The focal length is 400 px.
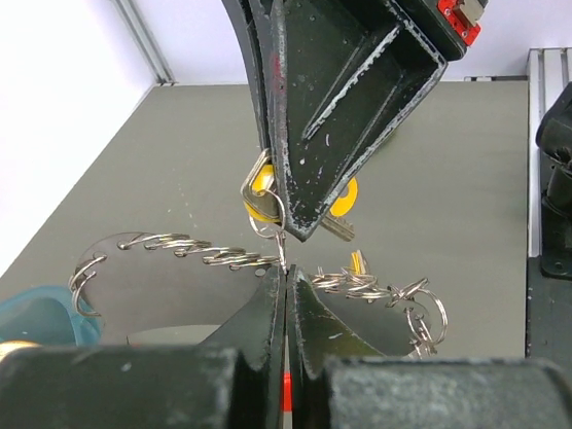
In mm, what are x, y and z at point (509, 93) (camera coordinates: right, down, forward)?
(329, -178, 592)

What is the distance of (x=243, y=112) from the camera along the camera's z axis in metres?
0.725

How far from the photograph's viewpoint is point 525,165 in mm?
503

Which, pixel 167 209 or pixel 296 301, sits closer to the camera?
pixel 296 301

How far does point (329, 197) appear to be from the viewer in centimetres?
15.0

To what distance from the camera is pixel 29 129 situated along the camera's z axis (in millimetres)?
658

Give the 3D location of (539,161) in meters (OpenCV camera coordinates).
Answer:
(0.314, -0.066, 0.496)

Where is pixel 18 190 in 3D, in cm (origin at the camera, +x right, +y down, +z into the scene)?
(-43.7, -3.9, 64.9)

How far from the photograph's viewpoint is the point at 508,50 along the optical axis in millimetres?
648

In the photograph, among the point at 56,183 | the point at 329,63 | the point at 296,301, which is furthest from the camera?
the point at 56,183

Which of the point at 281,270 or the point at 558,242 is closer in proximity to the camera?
the point at 281,270

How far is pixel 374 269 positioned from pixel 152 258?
365mm

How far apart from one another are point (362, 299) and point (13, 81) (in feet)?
2.295

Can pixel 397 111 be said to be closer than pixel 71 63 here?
Yes

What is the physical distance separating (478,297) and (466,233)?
0.273 feet

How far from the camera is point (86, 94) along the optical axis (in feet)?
2.468

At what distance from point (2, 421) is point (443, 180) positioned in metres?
0.542

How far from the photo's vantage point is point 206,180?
24.97 inches

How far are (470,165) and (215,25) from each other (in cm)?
54.7

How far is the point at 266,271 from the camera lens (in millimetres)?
139

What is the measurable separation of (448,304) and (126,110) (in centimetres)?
72.7

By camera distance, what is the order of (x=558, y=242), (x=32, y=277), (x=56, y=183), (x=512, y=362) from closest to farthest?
(x=512, y=362)
(x=558, y=242)
(x=32, y=277)
(x=56, y=183)

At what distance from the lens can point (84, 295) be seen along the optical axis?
5.36 inches
